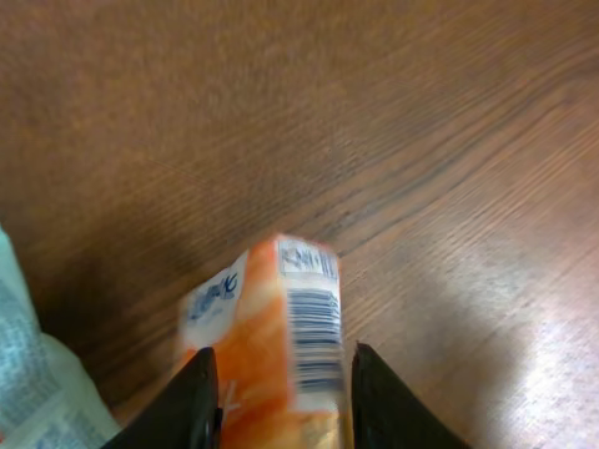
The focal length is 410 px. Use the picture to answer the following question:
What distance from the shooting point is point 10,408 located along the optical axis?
10.6 centimetres

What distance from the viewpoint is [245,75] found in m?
0.170

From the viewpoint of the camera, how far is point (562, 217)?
0.715 feet

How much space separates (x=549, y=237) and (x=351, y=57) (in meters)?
0.139

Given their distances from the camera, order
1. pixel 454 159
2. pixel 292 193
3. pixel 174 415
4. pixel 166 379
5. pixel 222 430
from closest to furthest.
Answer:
pixel 174 415, pixel 222 430, pixel 166 379, pixel 292 193, pixel 454 159

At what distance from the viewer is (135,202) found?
0.504 ft

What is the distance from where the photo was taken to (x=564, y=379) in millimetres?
212

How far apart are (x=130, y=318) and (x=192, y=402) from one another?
9.0 centimetres

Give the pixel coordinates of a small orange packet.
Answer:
(276, 337)

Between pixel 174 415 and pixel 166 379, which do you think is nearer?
pixel 174 415

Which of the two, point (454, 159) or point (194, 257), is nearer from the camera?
point (194, 257)

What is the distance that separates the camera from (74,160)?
0.486 feet

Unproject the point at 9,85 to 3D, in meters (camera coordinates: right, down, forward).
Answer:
(-0.106, -0.051, 0.143)

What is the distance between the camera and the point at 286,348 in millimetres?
93

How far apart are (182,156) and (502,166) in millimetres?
157

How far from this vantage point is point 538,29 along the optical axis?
222mm

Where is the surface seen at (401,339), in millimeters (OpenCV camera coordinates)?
(46, 52, 184)

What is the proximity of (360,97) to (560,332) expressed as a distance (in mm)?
160
